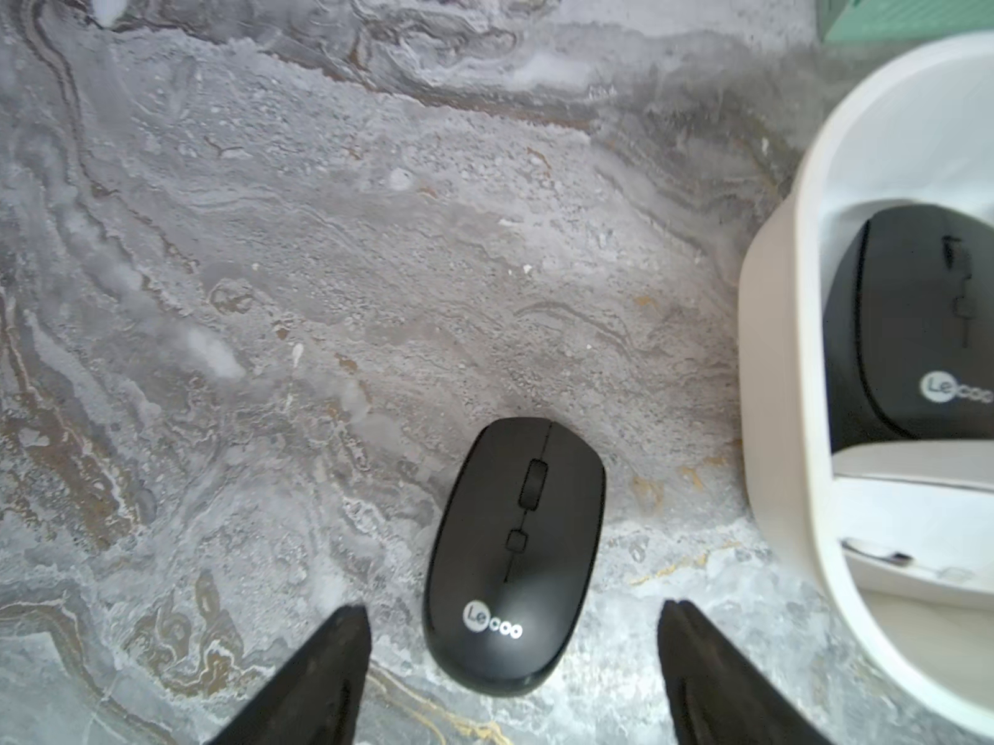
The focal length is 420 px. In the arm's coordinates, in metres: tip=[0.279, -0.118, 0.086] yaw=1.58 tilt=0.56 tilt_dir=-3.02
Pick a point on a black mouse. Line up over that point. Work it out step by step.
Black mouse: at (522, 521)
Going straight down, the gripper lands at: (524, 553)
Gap right in the picture ~ 0.000 m
Gap up in the picture ~ 0.009 m
Picture right, in the arm's axes = (cos(yaw), sin(yaw)) = (cos(1.58), sin(1.58)) = (-0.009, 1.000)
Picture up, in the arm's axes = (-sin(yaw), cos(yaw)) = (-1.000, -0.009)
Move = gap right * picture right + gap up * picture up = 0.000 * (-0.009, 1.000) + 0.009 * (-1.000, -0.009) = (-0.009, 0.000) m
Goal = tip + move = (0.279, -0.118) + (-0.009, 0.000) = (0.270, -0.118) m
Length of the move = sqrt((-0.009)**2 + 0.000**2) = 0.009 m
Lined up already (within 0.02 m)? 0.009 < 0.02, so yes
